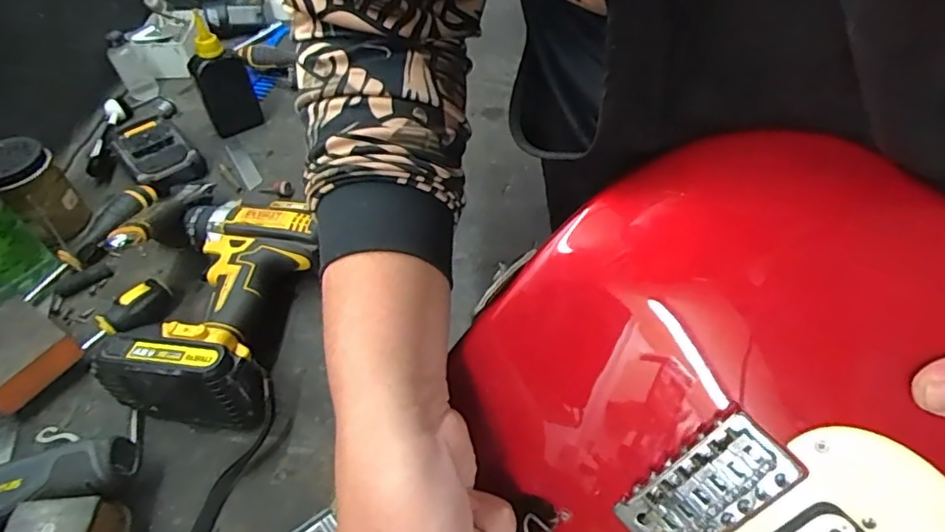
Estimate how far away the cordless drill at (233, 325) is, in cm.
48.2
